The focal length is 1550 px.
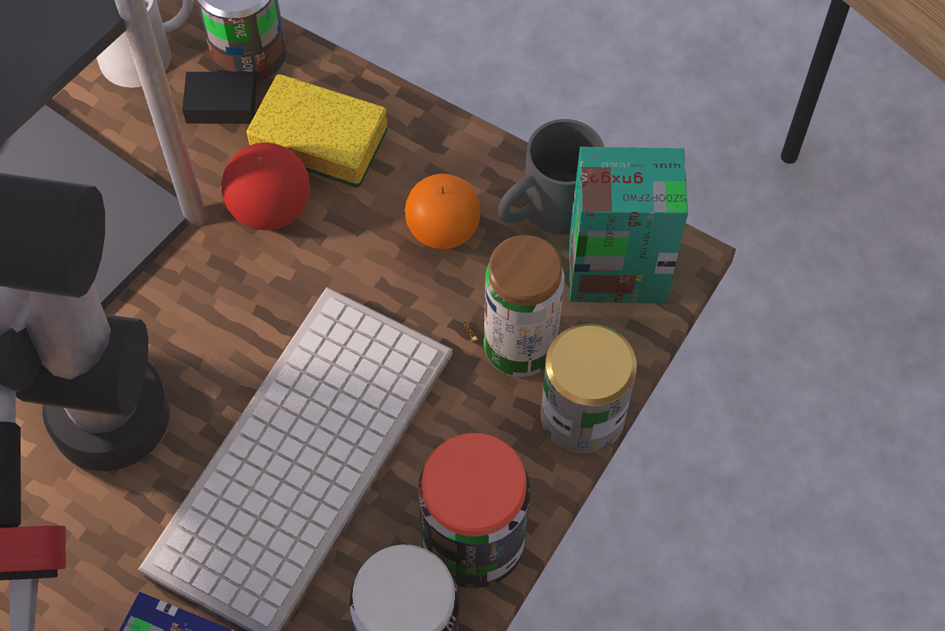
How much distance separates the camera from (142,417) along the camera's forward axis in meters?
1.312

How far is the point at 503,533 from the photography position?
1.177 meters

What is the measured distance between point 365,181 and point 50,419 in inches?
14.45

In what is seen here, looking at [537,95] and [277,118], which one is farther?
[537,95]

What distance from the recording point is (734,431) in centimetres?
235.0

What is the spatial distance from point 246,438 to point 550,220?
1.116 ft

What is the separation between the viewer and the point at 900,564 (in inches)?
88.79

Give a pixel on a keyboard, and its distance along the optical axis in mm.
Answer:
(297,465), 1315 mm

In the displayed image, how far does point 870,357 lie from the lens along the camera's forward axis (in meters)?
2.407

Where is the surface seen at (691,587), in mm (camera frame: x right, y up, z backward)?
(317, -394, -2238)

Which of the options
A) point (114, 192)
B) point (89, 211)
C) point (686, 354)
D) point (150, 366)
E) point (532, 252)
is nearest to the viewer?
point (89, 211)

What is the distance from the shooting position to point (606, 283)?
4.494ft

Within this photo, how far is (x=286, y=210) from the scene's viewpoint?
1.391 metres

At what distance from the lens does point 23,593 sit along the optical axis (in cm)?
113.5

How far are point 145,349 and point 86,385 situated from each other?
0.074 metres

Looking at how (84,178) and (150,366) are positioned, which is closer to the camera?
(150,366)

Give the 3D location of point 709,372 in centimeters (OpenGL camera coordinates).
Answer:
(36.8, -8.9, -239.5)

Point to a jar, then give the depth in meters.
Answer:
(522, 304), 1.246 meters

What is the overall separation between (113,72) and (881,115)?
1.533m
